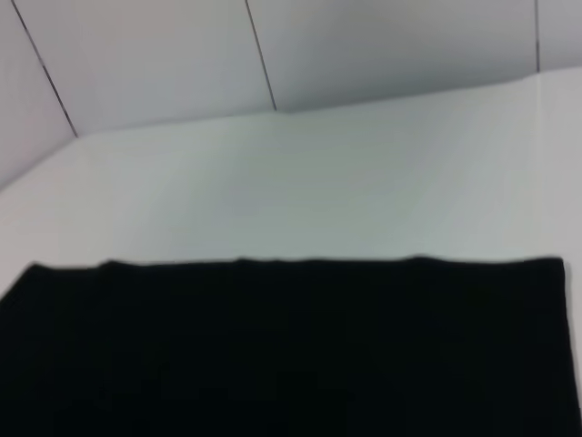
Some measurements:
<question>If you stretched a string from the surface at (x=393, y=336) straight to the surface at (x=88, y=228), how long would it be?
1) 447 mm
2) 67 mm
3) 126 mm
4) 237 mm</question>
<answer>1</answer>
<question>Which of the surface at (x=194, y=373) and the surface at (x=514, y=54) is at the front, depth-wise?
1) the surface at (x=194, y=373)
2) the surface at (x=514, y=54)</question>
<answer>1</answer>
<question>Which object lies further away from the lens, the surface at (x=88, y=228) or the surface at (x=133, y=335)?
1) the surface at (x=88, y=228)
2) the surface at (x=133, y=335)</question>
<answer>1</answer>
